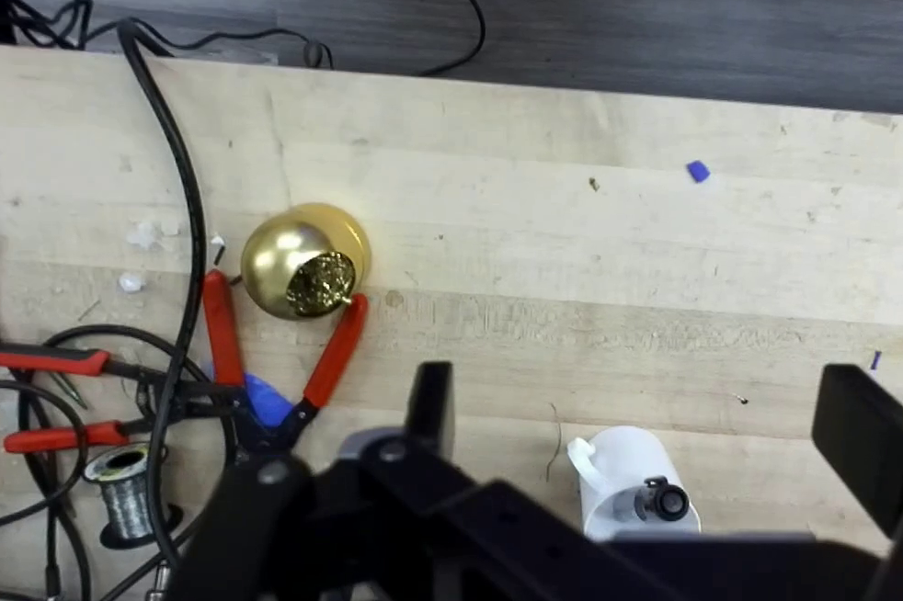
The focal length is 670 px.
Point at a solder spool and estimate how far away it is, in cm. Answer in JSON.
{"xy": [116, 470], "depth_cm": 45.9}
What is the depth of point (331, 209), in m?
0.432
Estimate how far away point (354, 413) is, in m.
0.485
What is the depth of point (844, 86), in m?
1.289
